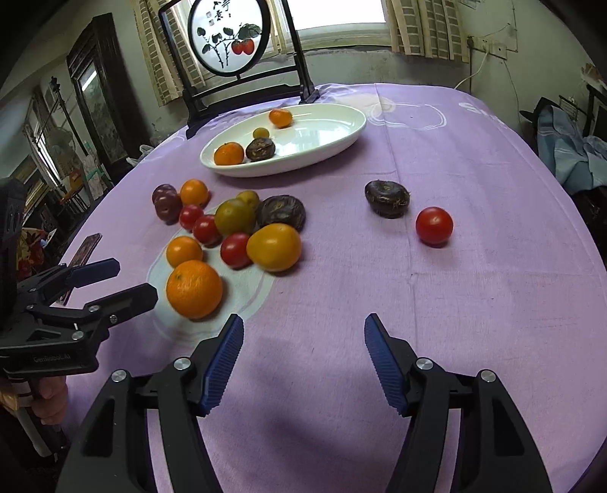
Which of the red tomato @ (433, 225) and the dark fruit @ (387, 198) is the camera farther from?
The dark fruit
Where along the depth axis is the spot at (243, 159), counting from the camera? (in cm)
29.7 cm
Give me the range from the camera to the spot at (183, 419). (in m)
0.048 m
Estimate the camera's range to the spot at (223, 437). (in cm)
10.7 cm
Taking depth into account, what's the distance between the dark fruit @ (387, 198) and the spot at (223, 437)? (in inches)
8.6 in
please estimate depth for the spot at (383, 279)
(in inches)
6.3 in
